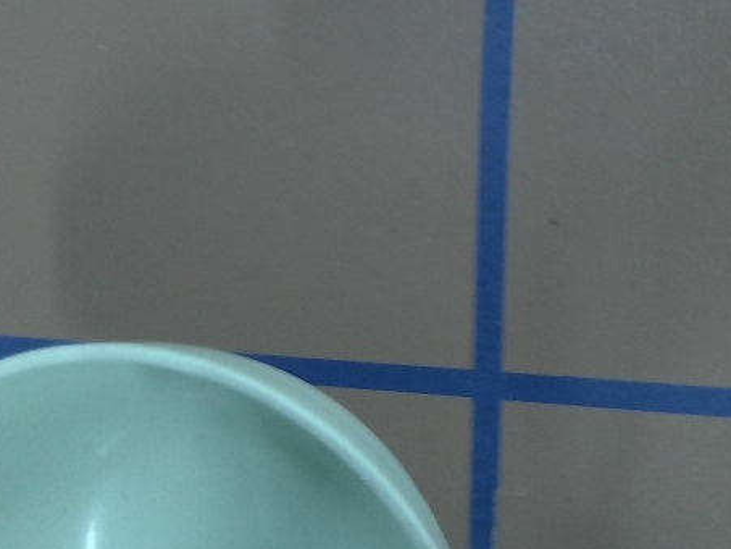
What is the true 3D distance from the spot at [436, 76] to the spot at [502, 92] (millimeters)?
25 mm
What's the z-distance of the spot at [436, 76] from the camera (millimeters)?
271 mm
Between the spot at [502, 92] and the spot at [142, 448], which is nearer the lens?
the spot at [142, 448]
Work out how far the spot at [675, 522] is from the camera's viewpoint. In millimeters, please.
268 mm
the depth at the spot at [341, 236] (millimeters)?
284 mm
